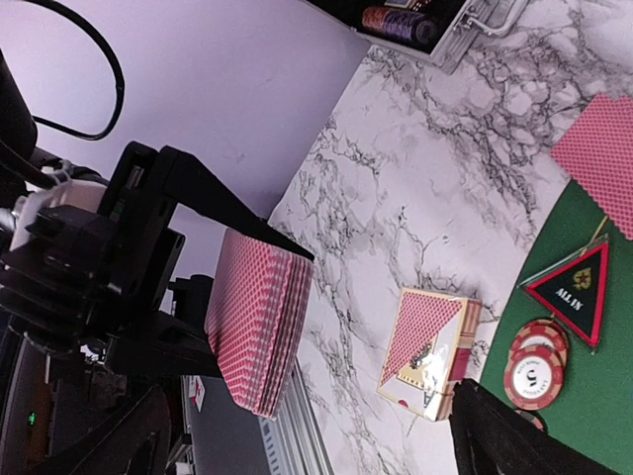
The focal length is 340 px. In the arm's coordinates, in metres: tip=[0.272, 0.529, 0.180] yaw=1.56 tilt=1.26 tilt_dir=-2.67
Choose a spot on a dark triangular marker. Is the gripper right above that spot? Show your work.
Dark triangular marker: at (570, 287)
Spot straight below the gripper: (517, 390)
Offset right in the image: about 0.048 m
Offset up in the image: about 0.051 m
Image right, in the arm's axes = (cos(yaw), sin(yaw)) = (cos(1.56), sin(1.56)) = (0.011, 1.000)
Image up, in the arm's axes = (-sin(yaw), cos(yaw)) = (-1.000, 0.011)
Move = offset right * image right + offset up * image up = 0.048 * (0.011, 1.000) + 0.051 * (-1.000, 0.011) = (-0.050, 0.049) m
Goal = tip + move = (0.272, 0.529) + (-0.050, 0.049) = (0.222, 0.578) m
Length of the move = sqrt((-0.050)^2 + 0.049^2) = 0.070 m
Lined up (within 0.02 m)? 0.070 >= 0.02, so no
